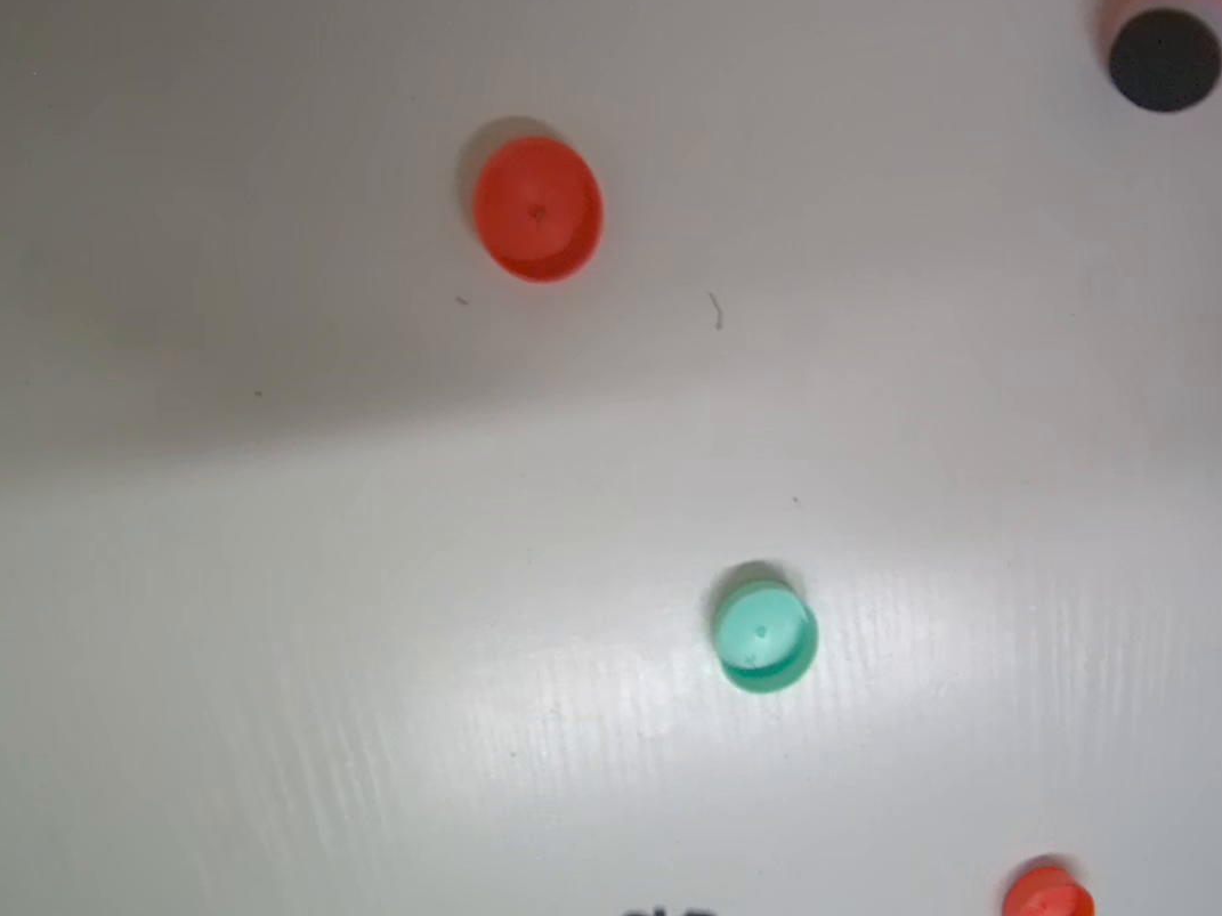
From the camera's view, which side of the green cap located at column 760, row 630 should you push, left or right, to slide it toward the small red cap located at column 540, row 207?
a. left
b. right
b
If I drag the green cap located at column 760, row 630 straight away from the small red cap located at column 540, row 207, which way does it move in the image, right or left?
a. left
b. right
b
